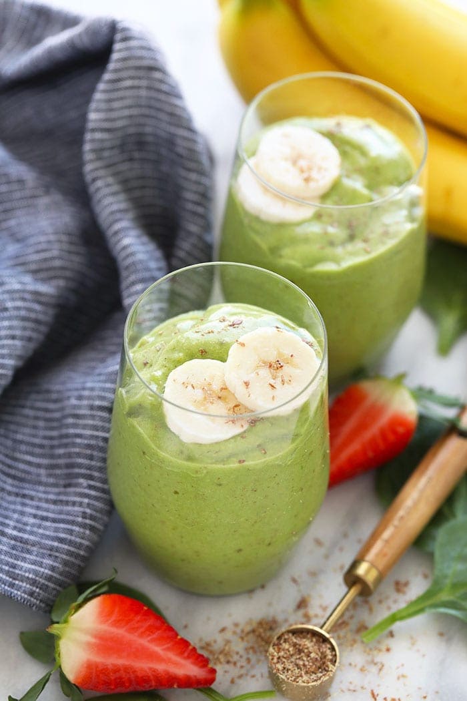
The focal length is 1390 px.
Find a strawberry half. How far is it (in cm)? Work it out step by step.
Position in the image: (126, 648)
Edges: (47, 629), (214, 671)
Span in pixels = √((214 - 47)² + (671 - 629)²) = 172 px
Actual span ≈ 5.7 cm
Distance = focal length × actual span / span in pixels = 1390 × 5.7 / 172 = 46.1 cm
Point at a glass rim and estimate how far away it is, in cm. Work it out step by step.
Position in the image: (223, 265)
Edges: (125, 324), (326, 350)
Span in pixels = √((326 - 125)² + (350 - 324)²) = 203 px
Actual span ≈ 6.9 cm
Distance = focal length × actual span / span in pixels = 1390 × 6.9 / 203 = 47.2 cm
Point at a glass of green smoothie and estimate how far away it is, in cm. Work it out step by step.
Position in the image: (220, 424)
Edges: (209, 593), (231, 265)
Span in pixels = √((231 - 209)² + (593 - 265)²) = 329 px
Actual span ≈ 10.9 cm
Distance = focal length × actual span / span in pixels = 1390 × 10.9 / 329 = 46.1 cm
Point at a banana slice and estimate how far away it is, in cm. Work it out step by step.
Position in the image: (270, 370)
Edges: (225, 368), (315, 372)
Span in pixels = √((315 - 225)² + (372 - 368)²) = 90 px
Actual span ≈ 2.9 cm
Distance = focal length × actual span / span in pixels = 1390 × 2.9 / 90 = 44.8 cm
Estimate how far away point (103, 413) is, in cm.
52.7
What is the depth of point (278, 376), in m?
0.447
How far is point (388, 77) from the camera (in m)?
0.606
